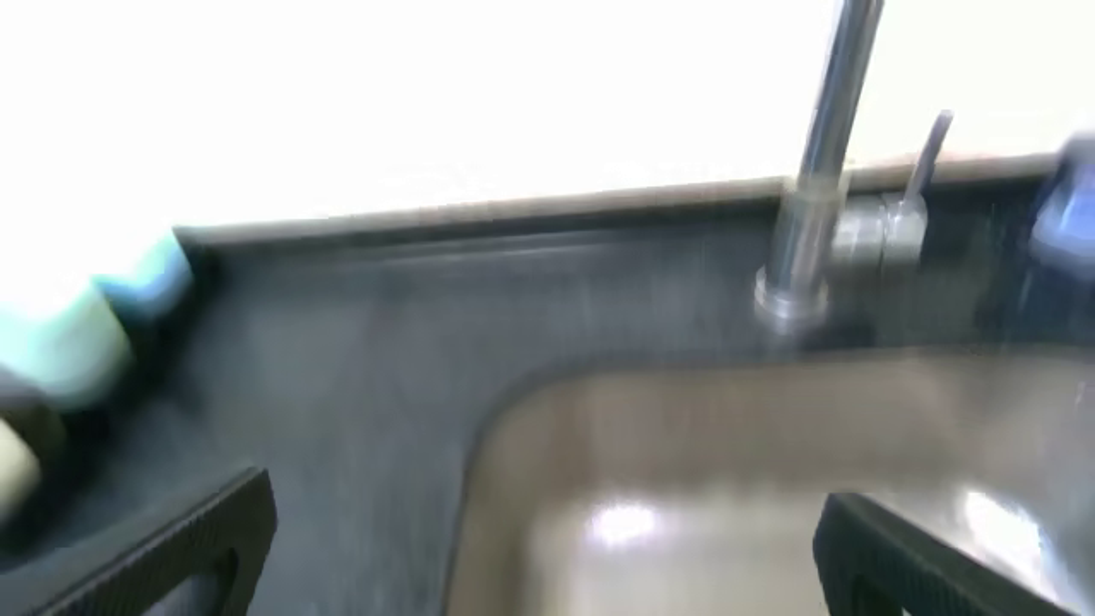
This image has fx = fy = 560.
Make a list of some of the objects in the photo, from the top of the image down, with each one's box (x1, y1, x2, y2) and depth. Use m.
chrome faucet: [755, 0, 951, 330]; 0.348 m
metal sink: [447, 351, 1095, 616]; 0.346 m

